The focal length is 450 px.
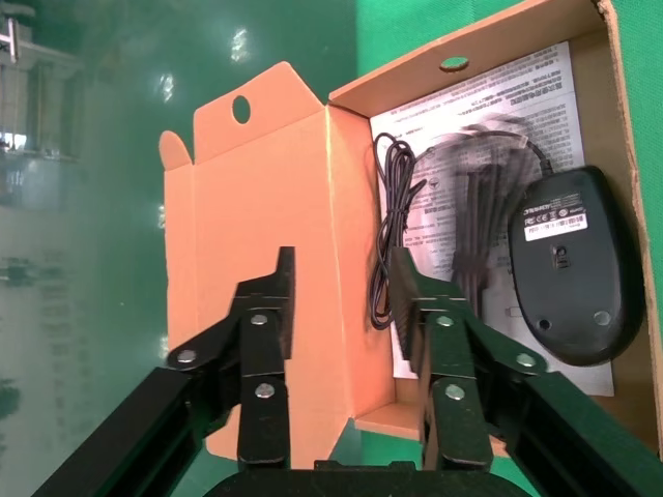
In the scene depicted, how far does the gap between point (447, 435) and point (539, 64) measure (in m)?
0.279

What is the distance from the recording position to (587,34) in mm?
269

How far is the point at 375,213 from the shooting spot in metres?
0.364

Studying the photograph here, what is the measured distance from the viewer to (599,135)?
0.262 m

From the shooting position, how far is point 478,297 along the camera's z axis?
29.9 cm

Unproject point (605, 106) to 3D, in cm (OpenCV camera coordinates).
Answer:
(15.6, -8.1, 26.0)

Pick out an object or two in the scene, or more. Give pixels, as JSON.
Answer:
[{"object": "data cable", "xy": [483, 206]}]

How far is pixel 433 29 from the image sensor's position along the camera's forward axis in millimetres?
356

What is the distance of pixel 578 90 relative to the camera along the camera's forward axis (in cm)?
27.3

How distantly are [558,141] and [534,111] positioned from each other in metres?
0.026

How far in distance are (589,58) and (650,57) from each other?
0.032 metres

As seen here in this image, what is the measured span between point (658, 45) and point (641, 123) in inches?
1.74

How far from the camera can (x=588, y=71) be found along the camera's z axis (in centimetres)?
26.8

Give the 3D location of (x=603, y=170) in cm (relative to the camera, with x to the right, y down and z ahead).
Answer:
(15.5, -4.5, 26.1)

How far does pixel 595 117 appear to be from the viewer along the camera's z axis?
0.870ft
